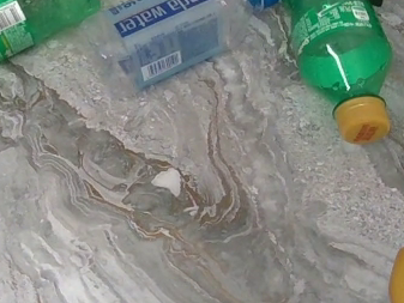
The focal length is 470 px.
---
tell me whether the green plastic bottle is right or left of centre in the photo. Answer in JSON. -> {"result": "right"}
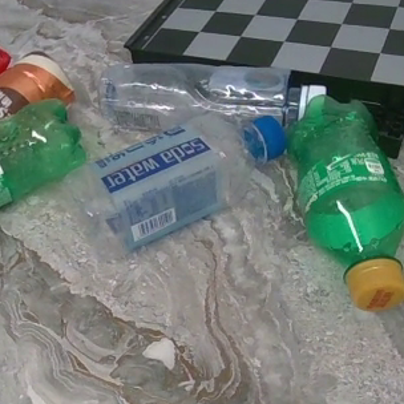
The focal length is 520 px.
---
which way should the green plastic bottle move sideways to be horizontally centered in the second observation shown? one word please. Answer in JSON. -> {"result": "left"}
